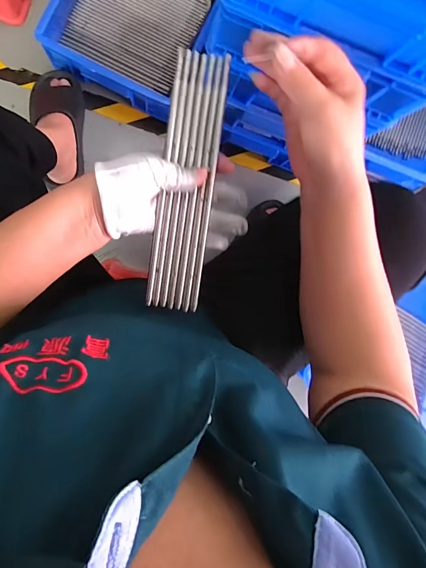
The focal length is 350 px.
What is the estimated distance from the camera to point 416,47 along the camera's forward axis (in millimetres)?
355

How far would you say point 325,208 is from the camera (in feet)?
1.014

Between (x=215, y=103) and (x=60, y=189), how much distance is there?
0.168 m

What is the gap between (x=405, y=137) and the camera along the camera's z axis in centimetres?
81.9

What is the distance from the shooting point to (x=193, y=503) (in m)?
0.189

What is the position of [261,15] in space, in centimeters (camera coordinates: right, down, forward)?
(5.5, -31.0, 36.7)

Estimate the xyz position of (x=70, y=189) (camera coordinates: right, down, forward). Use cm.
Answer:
(-13.0, -8.8, 29.6)

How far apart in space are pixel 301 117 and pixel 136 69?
570 millimetres

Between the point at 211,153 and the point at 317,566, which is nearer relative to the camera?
the point at 317,566

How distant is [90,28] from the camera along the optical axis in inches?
25.80

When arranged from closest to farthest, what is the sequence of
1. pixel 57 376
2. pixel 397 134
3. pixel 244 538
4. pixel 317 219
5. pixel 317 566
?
pixel 317 566
pixel 244 538
pixel 57 376
pixel 317 219
pixel 397 134

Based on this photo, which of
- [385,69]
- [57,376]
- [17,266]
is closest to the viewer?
[57,376]

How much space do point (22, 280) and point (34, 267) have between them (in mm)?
15

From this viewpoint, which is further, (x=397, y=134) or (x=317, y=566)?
(x=397, y=134)

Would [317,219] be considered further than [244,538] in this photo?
Yes

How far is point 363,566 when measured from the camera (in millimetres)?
160

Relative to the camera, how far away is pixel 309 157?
295mm

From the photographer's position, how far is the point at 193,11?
66.8 cm

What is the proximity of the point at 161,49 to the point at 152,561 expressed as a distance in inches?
32.59

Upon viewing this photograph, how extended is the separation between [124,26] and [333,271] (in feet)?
2.324

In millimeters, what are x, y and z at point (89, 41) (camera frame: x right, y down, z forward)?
(-262, -517, 657)

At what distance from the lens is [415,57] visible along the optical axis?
0.371 m

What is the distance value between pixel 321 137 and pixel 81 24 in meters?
0.678
